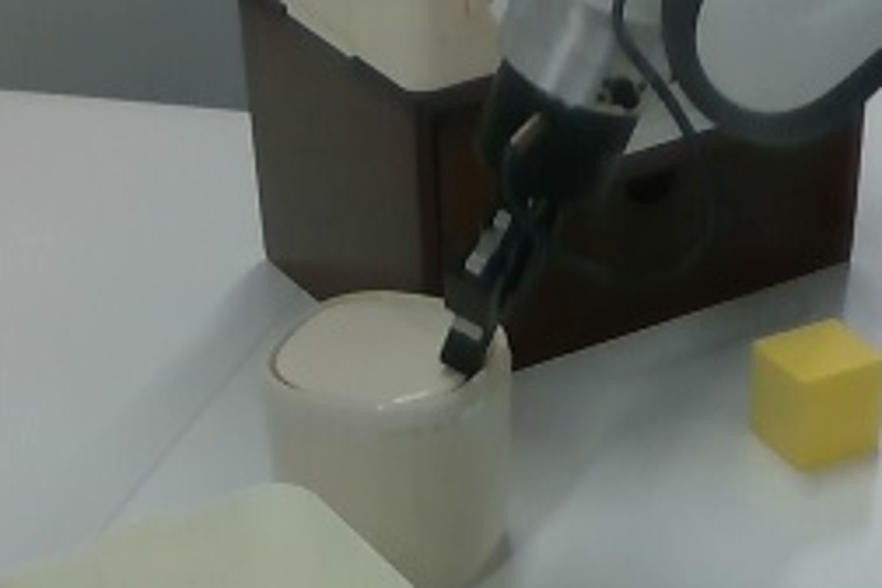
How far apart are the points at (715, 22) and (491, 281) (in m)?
0.214
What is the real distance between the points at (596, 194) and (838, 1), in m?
0.219
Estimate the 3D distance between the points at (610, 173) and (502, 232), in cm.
6.1
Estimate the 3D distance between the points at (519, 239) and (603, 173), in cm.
5.3
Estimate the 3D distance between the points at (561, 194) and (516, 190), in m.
0.023
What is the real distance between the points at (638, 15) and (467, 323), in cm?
20.7
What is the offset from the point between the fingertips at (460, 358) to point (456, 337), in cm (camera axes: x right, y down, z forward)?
-0.3, -0.9, -2.3
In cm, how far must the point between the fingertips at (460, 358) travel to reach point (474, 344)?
2.6
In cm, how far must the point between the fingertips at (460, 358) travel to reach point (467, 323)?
3.2
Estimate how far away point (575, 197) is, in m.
1.061
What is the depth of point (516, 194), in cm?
106.0
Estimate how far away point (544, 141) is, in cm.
104.0
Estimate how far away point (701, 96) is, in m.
0.920
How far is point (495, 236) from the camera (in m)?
1.069
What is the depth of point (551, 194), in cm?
105.7
